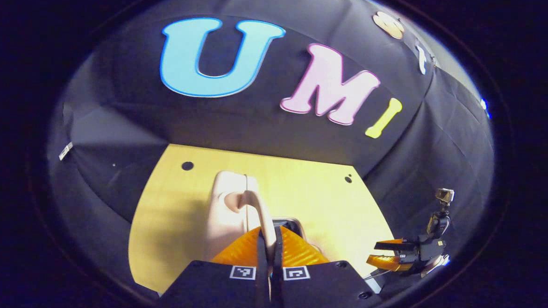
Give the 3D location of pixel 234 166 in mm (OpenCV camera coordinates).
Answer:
(-175, 64, 646)

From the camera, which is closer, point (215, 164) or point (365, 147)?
point (215, 164)

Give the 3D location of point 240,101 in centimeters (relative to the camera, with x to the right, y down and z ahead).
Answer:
(-11.2, -20.2, 46.8)

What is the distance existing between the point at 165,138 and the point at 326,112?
707 mm

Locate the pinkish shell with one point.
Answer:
(229, 199)

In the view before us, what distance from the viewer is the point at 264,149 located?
68.5 cm

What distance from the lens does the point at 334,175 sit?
0.79m

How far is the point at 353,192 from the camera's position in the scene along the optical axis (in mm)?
715

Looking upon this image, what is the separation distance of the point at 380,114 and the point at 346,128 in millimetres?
208

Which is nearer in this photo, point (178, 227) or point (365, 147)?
point (178, 227)

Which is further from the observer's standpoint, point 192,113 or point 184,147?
point 184,147

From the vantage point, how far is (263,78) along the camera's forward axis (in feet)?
1.35

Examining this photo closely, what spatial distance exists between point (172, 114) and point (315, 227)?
733 millimetres

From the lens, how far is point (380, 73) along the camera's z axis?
0.40m

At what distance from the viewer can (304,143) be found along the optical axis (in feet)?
2.24

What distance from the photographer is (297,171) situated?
73.9 centimetres

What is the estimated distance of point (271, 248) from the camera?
93mm

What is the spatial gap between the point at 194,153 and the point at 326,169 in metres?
0.71
